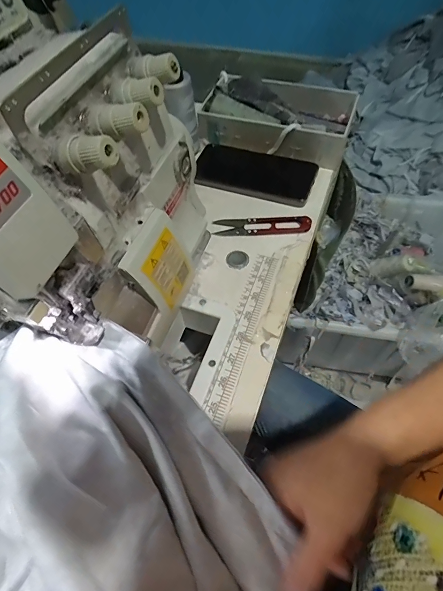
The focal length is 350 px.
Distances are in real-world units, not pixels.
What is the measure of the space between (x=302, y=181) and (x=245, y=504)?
1.360ft

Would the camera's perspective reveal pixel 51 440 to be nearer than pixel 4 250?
No

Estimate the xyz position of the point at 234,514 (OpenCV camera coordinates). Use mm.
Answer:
(9, 148, 234)

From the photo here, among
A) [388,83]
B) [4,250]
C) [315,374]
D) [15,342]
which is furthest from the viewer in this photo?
[388,83]

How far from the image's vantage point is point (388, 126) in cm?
169.5

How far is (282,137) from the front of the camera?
0.468m

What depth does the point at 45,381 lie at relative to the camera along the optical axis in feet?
0.722

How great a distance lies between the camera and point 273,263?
402 mm

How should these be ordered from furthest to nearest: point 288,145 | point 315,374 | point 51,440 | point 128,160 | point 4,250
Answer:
1. point 315,374
2. point 288,145
3. point 128,160
4. point 51,440
5. point 4,250

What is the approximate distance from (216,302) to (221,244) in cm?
8.3

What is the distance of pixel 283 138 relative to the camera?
46.8cm

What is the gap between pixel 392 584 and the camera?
0.221 m

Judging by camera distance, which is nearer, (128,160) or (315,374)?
(128,160)

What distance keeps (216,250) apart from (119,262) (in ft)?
0.516

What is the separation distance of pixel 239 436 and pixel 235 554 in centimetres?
8.6

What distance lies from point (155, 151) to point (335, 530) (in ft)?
1.039

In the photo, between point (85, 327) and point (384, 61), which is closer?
point (85, 327)

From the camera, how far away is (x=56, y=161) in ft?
0.677

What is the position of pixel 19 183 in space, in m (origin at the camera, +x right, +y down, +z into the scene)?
(-0.100, -0.055, 0.170)

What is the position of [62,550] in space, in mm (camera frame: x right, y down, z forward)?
(-79, 126, 171)

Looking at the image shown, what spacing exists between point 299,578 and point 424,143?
75.29 inches

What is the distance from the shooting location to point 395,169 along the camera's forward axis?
64.41 inches

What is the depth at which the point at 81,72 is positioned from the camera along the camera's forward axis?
8.54 inches
